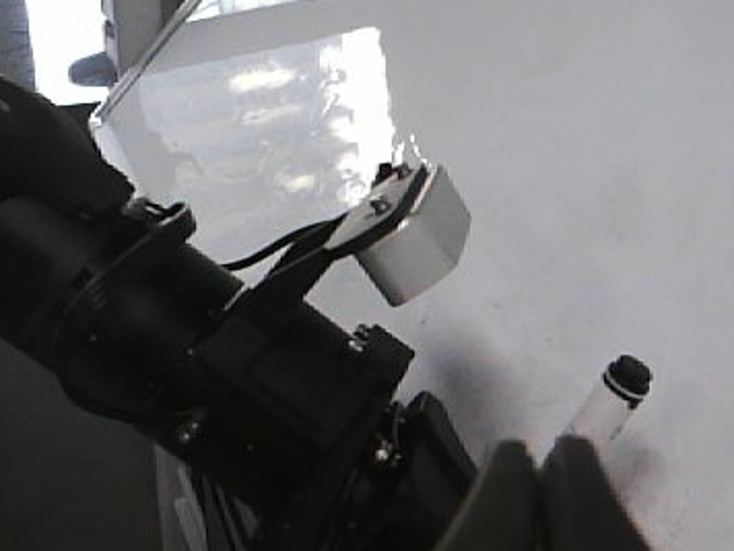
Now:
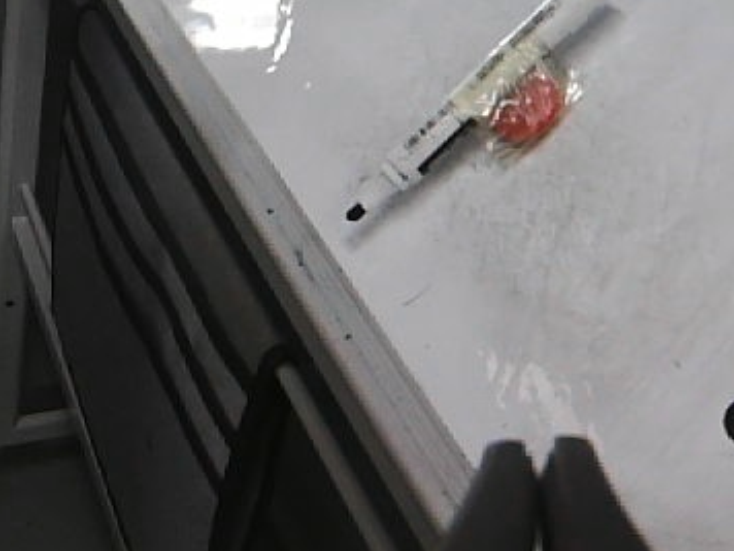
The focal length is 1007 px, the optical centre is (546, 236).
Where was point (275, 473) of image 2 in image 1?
out of view
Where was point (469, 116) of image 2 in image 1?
hidden
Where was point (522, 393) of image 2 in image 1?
out of view
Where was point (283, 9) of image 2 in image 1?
hidden
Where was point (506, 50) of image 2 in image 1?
hidden
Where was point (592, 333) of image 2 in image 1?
out of view
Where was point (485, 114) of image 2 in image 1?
hidden
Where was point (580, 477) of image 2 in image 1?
on the gripper
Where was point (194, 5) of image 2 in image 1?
hidden
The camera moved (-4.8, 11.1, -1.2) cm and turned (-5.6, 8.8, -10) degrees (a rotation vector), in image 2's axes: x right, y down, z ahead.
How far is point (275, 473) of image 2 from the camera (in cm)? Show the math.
Same point in image 1: out of view, so can't triangulate
Depth by eye ≈ 52.2 cm
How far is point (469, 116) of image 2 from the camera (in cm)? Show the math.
Same point in image 1: hidden, so can't triangulate
Depth by eye ≈ 38.6 cm
